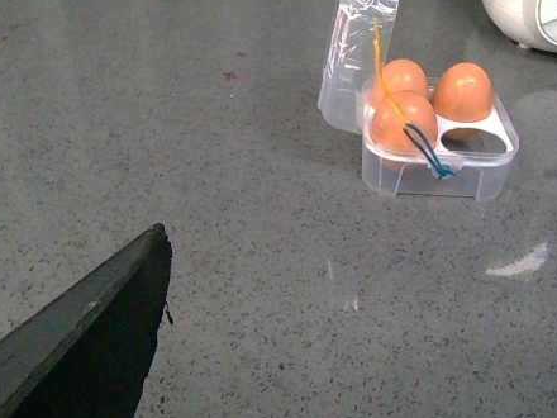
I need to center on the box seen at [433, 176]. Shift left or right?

right

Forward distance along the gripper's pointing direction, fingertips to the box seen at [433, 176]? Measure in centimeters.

18.2

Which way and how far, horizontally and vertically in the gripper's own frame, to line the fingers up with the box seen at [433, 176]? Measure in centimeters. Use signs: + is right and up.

[5.5, -10.9]

